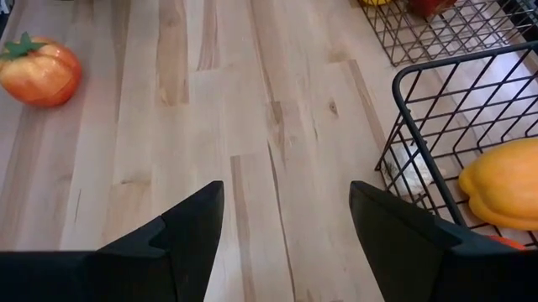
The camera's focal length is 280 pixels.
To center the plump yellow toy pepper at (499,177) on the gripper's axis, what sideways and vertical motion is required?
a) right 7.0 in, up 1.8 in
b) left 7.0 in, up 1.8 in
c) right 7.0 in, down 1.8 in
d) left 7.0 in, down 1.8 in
c) right 7.0 in, down 1.8 in
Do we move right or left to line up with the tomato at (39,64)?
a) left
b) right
a) left
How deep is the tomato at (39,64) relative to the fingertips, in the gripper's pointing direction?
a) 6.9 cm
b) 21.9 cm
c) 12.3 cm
b) 21.9 cm
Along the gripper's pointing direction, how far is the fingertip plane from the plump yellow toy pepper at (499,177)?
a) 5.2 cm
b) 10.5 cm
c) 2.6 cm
b) 10.5 cm
